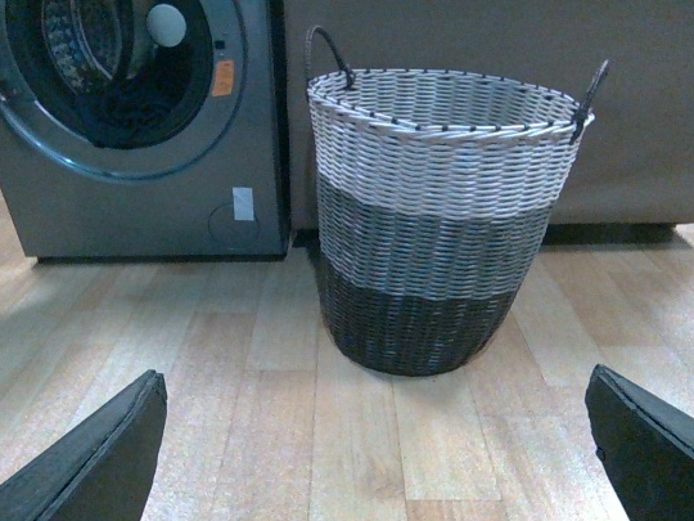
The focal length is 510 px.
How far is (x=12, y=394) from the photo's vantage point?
783 mm

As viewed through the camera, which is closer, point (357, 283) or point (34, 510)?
point (34, 510)

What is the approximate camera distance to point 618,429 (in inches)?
3.54

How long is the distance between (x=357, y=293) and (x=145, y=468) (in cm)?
69.4

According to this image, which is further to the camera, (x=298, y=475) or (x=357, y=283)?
(x=357, y=283)

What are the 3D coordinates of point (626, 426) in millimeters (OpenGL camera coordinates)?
(48, -28, -89)

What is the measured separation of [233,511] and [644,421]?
0.61 metres

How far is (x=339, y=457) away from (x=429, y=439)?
0.13m

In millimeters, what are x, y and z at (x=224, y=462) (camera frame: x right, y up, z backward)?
(-164, -269, -669)

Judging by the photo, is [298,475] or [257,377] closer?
[298,475]

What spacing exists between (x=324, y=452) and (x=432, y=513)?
0.16m

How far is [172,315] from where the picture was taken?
3.098 feet

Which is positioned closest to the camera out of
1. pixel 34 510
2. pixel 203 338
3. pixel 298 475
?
pixel 34 510

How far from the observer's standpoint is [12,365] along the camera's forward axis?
33.12 inches

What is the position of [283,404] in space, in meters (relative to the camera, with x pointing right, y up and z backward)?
(-0.097, -0.219, -0.771)

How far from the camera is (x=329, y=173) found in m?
0.73

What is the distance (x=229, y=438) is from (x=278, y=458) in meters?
0.08

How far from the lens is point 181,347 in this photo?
0.89 meters

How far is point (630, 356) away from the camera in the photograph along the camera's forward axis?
0.88 metres

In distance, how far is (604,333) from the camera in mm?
927

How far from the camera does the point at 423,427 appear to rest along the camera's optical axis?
73.8 cm

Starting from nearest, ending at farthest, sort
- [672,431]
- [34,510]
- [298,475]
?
[34,510] → [672,431] → [298,475]

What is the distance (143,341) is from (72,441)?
87.6 cm
